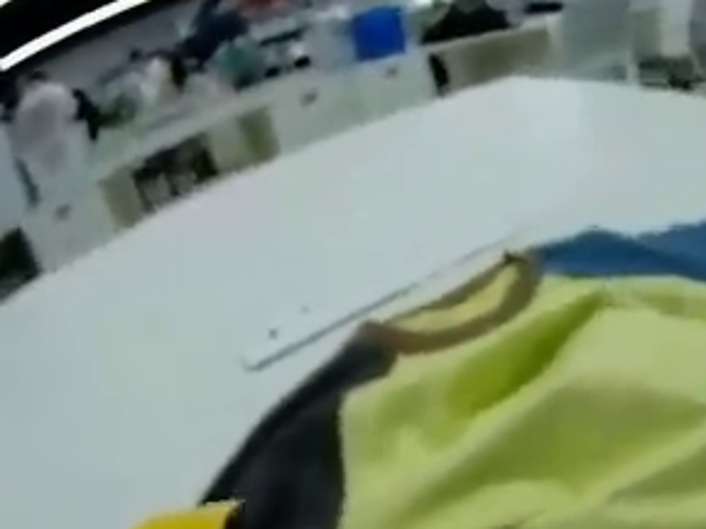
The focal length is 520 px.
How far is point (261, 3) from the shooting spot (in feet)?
18.402

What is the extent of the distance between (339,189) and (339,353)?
37.0cm

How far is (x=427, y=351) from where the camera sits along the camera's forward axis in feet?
0.978

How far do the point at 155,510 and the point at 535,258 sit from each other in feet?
1.015

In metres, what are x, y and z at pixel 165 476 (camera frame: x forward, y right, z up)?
(0.295, -0.125, -0.127)

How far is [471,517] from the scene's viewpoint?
0.185 meters

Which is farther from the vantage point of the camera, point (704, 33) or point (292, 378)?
point (704, 33)

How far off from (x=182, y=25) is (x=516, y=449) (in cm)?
636.7

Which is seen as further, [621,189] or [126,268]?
[126,268]

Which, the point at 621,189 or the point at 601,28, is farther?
the point at 601,28

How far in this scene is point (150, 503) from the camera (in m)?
0.277

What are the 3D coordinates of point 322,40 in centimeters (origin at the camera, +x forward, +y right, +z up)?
(269.5, -22.6, 121.9)

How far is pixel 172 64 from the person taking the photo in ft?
17.835

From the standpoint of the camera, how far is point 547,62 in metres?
2.353

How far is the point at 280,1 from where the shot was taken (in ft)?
18.515

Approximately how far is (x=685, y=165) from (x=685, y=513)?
42.6 cm

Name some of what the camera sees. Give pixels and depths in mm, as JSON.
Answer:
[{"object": "garment", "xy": [606, 429], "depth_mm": 176}]

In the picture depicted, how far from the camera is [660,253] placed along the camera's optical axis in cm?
31.0
